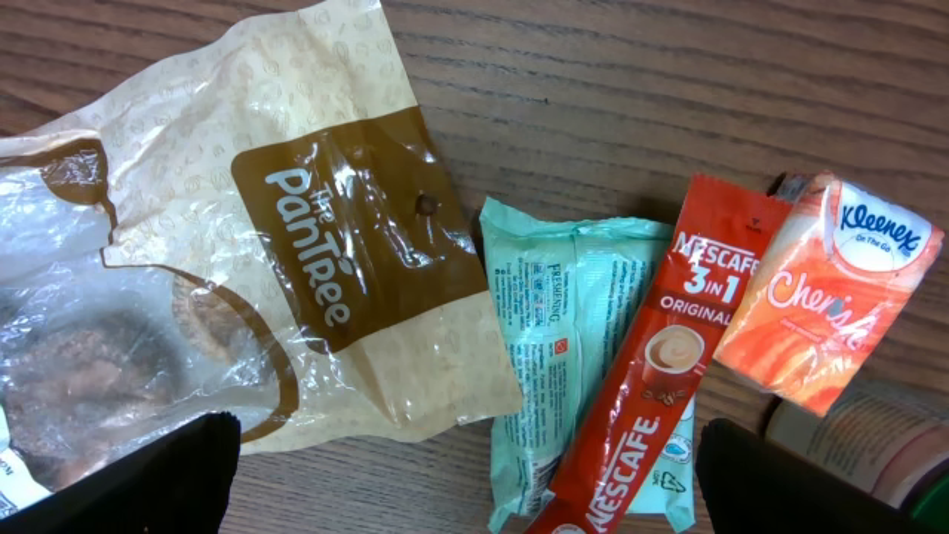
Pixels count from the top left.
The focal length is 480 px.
<question>sideways move needed to align with the mint-green packet seen at (571, 340) (centimeters)? Reply in plain English.</question>
<answer>Close to 3.4 centimetres right.</answer>
<question>sideways move needed to align with the orange Kleenex pack seen at (831, 306) (centimeters)? Reply in plain English.</question>
<answer>Close to 12.5 centimetres right.</answer>
<question>How far is the mint-green packet seen at (571, 340) beyond where the jaws currently end, along the gripper axis (centimeters)? Reply in plain English.</question>
<answer>Approximately 6.7 centimetres.</answer>
